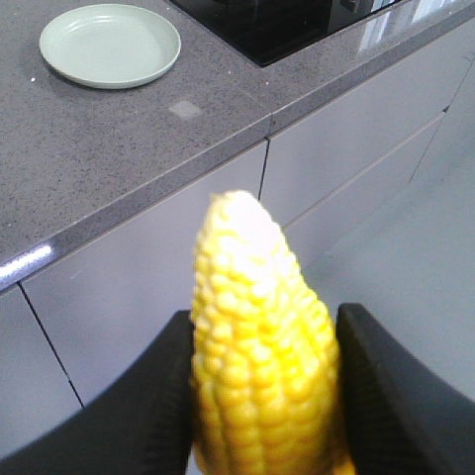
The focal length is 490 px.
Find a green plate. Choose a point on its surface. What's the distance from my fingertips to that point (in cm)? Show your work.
Where the fingertips would meet: at (266, 338), depth ≈ 12.0 cm
Green plate: at (112, 45), depth ≈ 76.9 cm
Ahead = object depth - fingertip depth = 76.9 - 12.0 = 64.9 cm
Right of the fingertips ≈ -23.9 cm
Down from the fingertips ≈ -29.8 cm
Straight-line distance = √(ahead² + right² + down²) = √(64.9² + (-23.9)² + (-29.8)²) = 75.3 cm
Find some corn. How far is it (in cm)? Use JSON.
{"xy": [262, 346], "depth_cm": 9.9}
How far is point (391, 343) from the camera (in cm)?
9.6
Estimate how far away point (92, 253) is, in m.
0.69
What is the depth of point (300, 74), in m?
0.79
